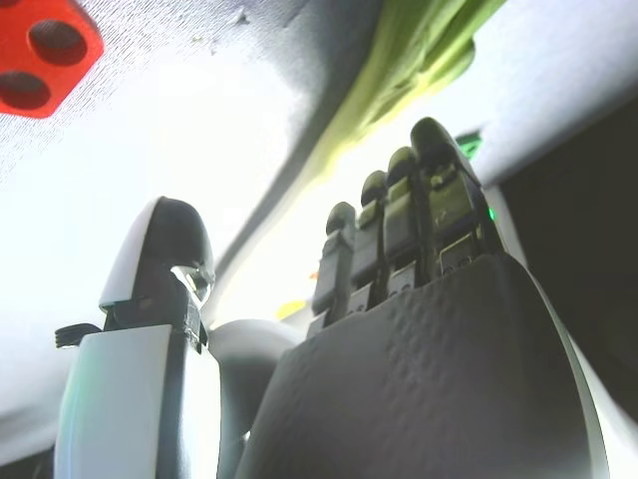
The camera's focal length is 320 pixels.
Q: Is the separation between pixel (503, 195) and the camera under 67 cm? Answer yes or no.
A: yes
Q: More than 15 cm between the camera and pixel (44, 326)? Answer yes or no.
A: yes
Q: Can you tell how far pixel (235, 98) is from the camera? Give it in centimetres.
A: 13.4 cm
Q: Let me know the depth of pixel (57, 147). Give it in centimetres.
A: 11.5 cm
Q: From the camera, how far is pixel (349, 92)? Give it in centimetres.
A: 15.2 cm
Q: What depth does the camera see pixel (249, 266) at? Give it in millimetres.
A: 289 mm
